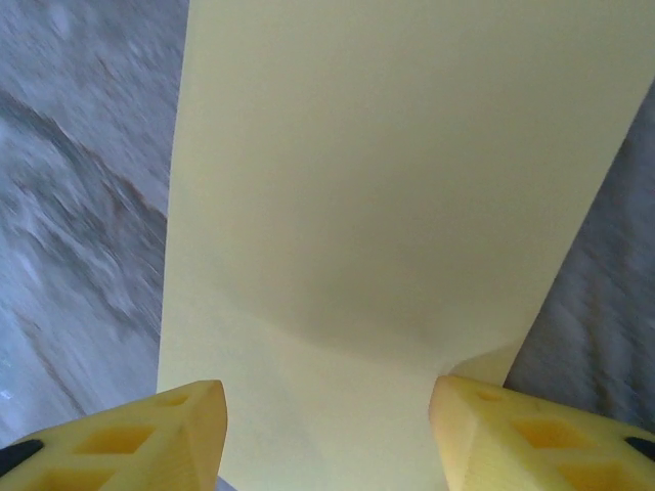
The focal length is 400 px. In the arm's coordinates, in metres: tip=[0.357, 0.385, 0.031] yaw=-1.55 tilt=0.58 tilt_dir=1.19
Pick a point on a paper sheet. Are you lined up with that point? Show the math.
Paper sheet: at (390, 164)
Spot straight below the gripper: (356, 373)
Offset right in the picture ≈ 0.009 m
Offset up in the picture ≈ 0.053 m
Picture right, in the arm's axes = (cos(yaw), sin(yaw)) = (cos(-1.55), sin(-1.55)) = (0.021, -1.000)
Picture up, in the arm's axes = (-sin(yaw), cos(yaw)) = (1.000, 0.021)
Move = offset right × picture right + offset up × picture up = 0.009 × (0.021, -1.000) + 0.053 × (1.000, 0.021) = (0.053, -0.008) m
Target = tip + move = (0.357, 0.385) + (0.053, -0.008) = (0.410, 0.377) m
Distance to move = √(0.053² + (-0.008)²) = 0.054 m
Lined up (within 0.02 m)? 0.054 ≥ 0.02, so no
